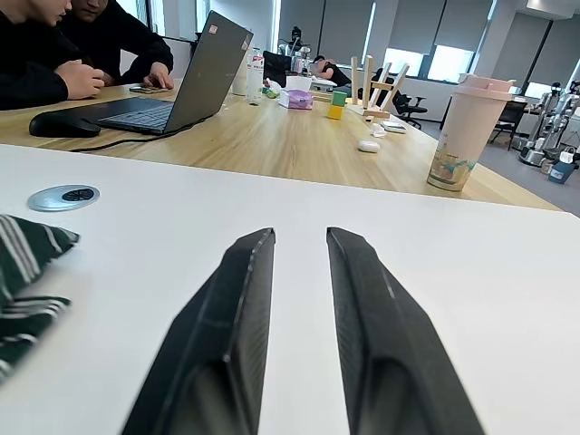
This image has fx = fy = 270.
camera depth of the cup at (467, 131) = 426 mm.
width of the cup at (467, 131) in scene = 71 mm.
